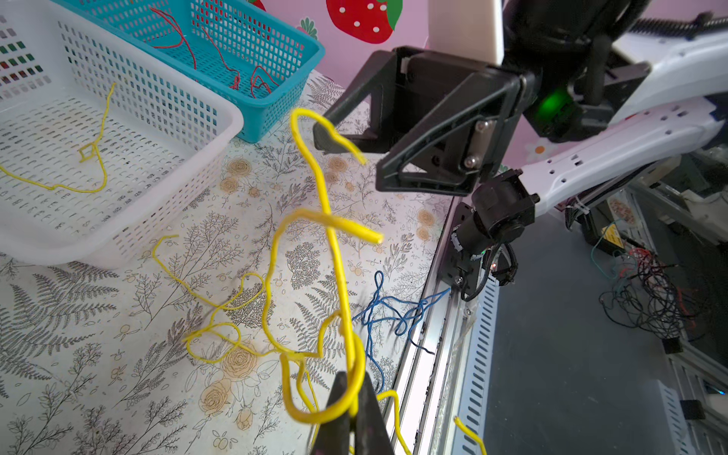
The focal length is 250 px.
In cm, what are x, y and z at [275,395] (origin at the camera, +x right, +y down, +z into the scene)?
(-9.0, 16.8, 29.4)

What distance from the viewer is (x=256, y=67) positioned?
0.562 meters

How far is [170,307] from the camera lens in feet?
1.002

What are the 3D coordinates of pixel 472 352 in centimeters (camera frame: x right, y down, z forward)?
(18.5, 16.5, 39.5)

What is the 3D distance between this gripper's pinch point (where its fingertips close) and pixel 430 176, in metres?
0.117

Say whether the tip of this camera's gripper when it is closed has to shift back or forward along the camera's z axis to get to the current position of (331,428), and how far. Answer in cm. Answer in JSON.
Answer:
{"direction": "back", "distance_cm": 2.7}

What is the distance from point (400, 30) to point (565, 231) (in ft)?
1.957

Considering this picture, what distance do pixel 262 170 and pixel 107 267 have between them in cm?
24.4

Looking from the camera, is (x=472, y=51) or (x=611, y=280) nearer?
(x=472, y=51)

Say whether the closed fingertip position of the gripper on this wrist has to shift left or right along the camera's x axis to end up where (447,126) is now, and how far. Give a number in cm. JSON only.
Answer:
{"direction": "right", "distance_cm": 5.1}

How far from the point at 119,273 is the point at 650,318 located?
0.975 meters

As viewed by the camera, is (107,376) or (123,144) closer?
(107,376)

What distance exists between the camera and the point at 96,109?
0.402m

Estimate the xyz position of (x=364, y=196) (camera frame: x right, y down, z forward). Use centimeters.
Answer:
(2.1, -7.4, 48.6)

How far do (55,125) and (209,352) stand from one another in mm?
392

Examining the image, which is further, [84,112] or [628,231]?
[628,231]

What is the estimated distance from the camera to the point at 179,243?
1.130 ft

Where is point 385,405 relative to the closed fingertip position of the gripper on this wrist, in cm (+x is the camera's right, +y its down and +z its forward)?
(4.1, 14.6, 22.9)

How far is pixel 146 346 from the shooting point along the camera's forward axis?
28.1 centimetres

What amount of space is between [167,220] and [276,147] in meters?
0.226

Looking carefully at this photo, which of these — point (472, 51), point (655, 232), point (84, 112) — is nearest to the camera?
point (472, 51)

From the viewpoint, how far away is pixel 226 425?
26.8 cm

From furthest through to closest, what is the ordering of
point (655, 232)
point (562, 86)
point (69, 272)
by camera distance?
point (655, 232) > point (69, 272) > point (562, 86)

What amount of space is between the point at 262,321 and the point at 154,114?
1.118 ft

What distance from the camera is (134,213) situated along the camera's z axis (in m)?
0.243

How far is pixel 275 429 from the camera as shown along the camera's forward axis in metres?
0.279

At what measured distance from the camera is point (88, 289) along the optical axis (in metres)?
0.290
